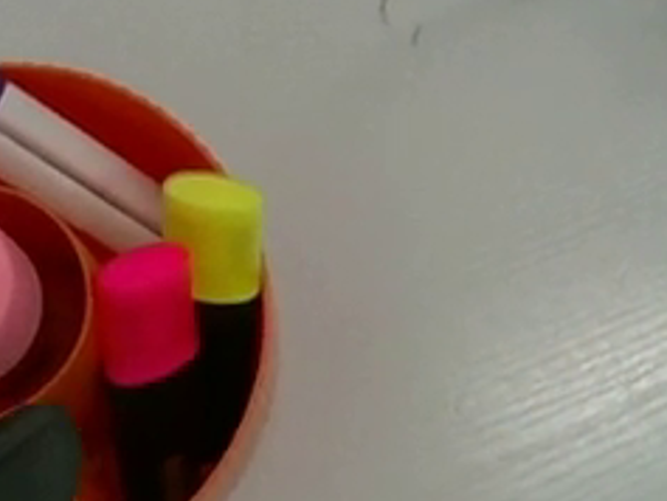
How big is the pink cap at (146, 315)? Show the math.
True size ≈ 3.5 cm
Edge pixels: (138, 248), (154, 377)
Size in the image = √((154 − 138)² + (377 − 248)²) = 130 px
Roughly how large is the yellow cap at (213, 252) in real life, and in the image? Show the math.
True size ≈ 3.4 cm
Edge pixels: (213, 173), (213, 302)
Size in the image = 302 − 173 = 129 px
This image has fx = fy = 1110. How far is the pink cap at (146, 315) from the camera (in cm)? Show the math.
Depth = focal length × true size ÷ size in the image = 1110 × 3.5 ÷ 130 = 29.9 cm
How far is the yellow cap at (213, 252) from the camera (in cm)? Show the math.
Depth = focal length × true size ÷ size in the image = 1110 × 3.4 ÷ 129 = 29.3 cm
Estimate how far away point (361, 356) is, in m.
0.395
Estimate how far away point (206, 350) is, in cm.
30.1
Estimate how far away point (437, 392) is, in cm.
39.4
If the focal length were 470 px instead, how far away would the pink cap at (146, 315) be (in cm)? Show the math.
Depth = focal length × true size ÷ size in the image = 470 × 3.5 ÷ 130 = 12.7 cm
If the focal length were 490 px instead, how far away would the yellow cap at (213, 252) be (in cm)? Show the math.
Depth = focal length × true size ÷ size in the image = 490 × 3.4 ÷ 129 = 12.9 cm
